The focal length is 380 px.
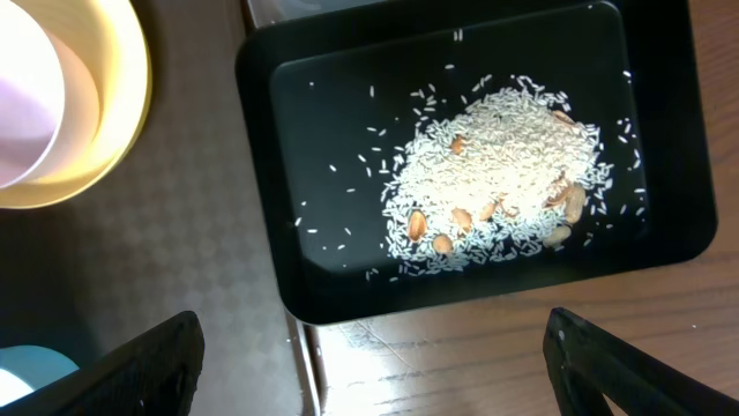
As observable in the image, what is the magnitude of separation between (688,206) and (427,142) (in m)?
0.172

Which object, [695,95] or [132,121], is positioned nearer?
[695,95]

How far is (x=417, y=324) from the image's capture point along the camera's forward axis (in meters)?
0.274

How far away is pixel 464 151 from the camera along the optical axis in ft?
0.858

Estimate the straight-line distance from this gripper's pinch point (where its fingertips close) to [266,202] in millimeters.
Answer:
162

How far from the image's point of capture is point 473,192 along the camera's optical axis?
26.3cm

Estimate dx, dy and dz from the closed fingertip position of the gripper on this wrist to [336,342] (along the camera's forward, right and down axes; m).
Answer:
(0.181, -0.022, 0.066)

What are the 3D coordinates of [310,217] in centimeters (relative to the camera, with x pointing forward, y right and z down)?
(26.8, -4.0, 0.8)

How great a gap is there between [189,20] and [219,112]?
0.068m

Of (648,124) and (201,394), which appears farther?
(201,394)

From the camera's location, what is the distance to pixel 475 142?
261mm

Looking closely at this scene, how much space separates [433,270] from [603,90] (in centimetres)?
17.3

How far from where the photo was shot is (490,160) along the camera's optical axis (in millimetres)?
261

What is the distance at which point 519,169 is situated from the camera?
261 mm

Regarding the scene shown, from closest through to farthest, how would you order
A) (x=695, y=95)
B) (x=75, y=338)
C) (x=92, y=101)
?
(x=695, y=95) → (x=92, y=101) → (x=75, y=338)

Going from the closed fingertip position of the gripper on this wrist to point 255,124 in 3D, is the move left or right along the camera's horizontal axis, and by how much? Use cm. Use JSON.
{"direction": "left", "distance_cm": 7.2}

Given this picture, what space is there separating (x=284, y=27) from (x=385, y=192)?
0.404ft

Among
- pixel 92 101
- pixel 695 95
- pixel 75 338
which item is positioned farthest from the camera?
pixel 75 338

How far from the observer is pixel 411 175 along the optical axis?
0.264 metres

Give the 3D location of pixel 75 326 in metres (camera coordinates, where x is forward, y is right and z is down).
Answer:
(0.277, -0.217, 0.090)

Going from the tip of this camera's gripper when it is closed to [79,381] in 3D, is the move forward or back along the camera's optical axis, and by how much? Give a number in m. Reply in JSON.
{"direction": "back", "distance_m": 0.031}

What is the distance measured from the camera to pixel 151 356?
7.5 cm

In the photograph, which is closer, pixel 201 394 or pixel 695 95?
pixel 695 95

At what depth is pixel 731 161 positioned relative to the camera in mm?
263

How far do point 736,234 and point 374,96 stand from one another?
27.6cm

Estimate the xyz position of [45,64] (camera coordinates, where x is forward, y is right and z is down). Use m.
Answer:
(0.254, -0.219, -0.097)

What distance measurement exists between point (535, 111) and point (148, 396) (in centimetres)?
26.6
